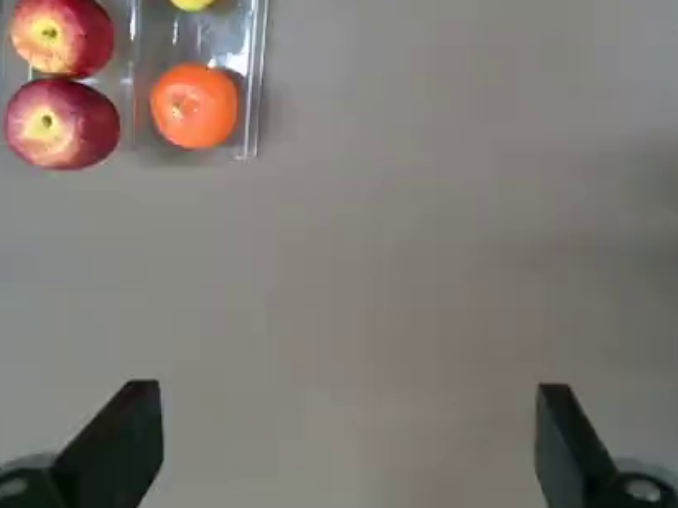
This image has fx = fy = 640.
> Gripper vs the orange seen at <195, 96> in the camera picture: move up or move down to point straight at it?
up
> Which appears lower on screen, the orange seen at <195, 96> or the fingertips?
The fingertips.
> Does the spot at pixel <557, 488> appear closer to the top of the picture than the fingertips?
No.
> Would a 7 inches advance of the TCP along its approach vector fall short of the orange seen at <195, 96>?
Yes.
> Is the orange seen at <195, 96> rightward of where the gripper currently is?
No.
